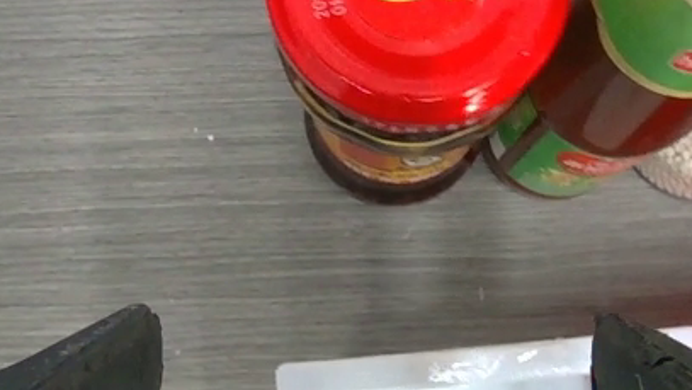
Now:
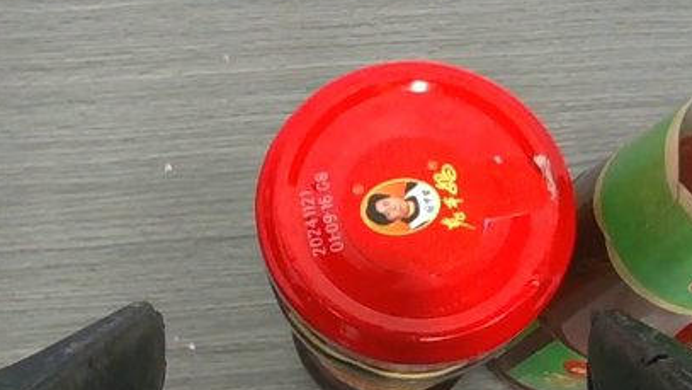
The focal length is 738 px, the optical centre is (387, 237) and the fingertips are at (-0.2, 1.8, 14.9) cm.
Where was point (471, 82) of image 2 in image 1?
out of view
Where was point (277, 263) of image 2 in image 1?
[283, 24]
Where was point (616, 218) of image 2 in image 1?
out of view
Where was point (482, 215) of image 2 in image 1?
out of view
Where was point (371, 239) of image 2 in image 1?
[371, 4]
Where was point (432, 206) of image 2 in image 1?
out of view
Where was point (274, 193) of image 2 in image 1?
out of view
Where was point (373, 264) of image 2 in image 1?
[372, 28]
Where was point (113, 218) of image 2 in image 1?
[134, 11]
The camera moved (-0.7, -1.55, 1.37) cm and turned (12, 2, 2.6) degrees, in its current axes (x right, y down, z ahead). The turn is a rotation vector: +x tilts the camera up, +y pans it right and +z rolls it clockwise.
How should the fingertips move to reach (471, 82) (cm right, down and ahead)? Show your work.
Match in image 1: out of view, so can't triangulate
Depth: about 15.8 cm
Right of the camera = (x - centre x) * depth / focal length = (471 - 387) * 15.8 / 738 = 1.8 cm
Down from the camera = (y - centre y) * depth / focal length = (82 - 237) * 15.8 / 738 = -3.3 cm
From the fingertips = (right, down, depth) - fingertips = (1.8, -3.3, 15.8) - (-0.2, 1.8, 14.9) = (2.0, -5.1, 0.9) cm
Between the fingers? no
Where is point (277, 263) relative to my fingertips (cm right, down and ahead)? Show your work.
Match in image 1: (283, 24)
Lens distortion: small
Without the rotation = (283, 24) rotated by (-12, -2, -2.6) degrees = (255, 189)
Disparity in y = 189 - 263 = -74 px
Pixels from centre = 189 - 237 = -48 px
Depth = (focal length * move down - pixels from centre * move ahead) / disparity = (738 * (-1.55) - (-48) * 1.37) / (-74) = (-1143.9 - (-65.76)) / (-74) = -1078.14 / (-74) = 14.6 cm
Right of the camera = (x - centre x) * depth / focal length = (277 - 387) * 14.6 / 738 = -2.2 cm
Down from the camera = (y - centre y) * depth / focal length = (263 - 237) * 14.6 / 738 = 0.5 cm
From the fingertips = (right, down, depth) - fingertips = (-2.2, 0.5, 14.6) - (-0.2, 1.8, 14.9) = (-2.0, -1.3, -0.3) cm
Between the fingers? maybe
